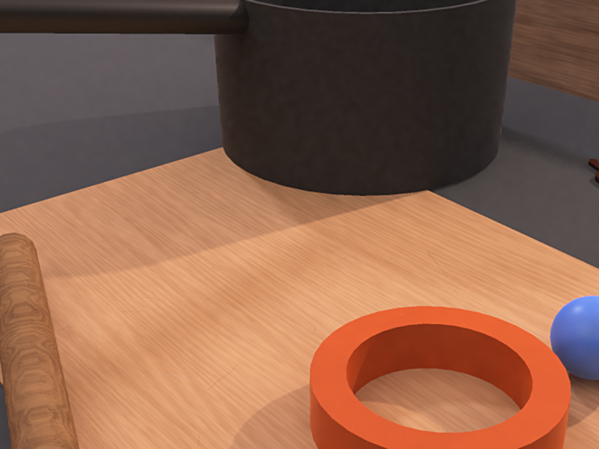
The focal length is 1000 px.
The surface at x=135, y=314 to the surface at x=36, y=283, how far? Answer in mm.
Approximately 51 millimetres.

The surface at x=527, y=111 and the surface at x=135, y=314: which is further from the camera?
The surface at x=527, y=111.

Between the surface at x=460, y=118 and the surface at x=57, y=330, which is further from where the shot was taken?
The surface at x=460, y=118.

depth from camera for the surface at x=469, y=366
Answer in mm.
Approximately 450 millimetres.

Can you measure the surface at x=460, y=118 to the surface at x=398, y=333? Answer in mm.
Approximately 211 millimetres.

Depth to the surface at x=398, y=333, please. Answer in mm.
Approximately 446 millimetres.

